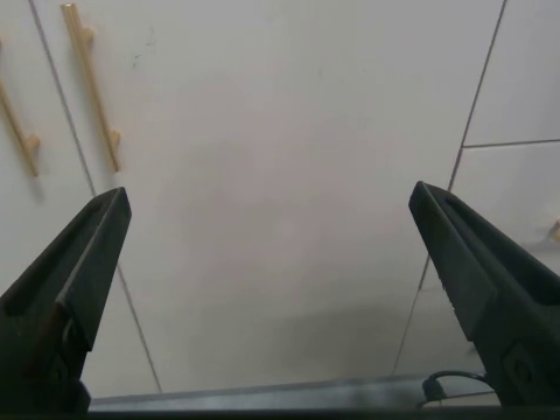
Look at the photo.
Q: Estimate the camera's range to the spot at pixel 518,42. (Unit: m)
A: 0.370 m
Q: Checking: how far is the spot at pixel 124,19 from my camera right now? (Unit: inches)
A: 11.6 in
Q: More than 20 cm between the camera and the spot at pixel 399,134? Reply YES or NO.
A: YES
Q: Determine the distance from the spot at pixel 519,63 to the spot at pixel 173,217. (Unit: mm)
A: 379 mm
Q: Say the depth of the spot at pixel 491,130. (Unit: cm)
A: 42.0 cm
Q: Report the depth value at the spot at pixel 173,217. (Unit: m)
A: 0.418 m
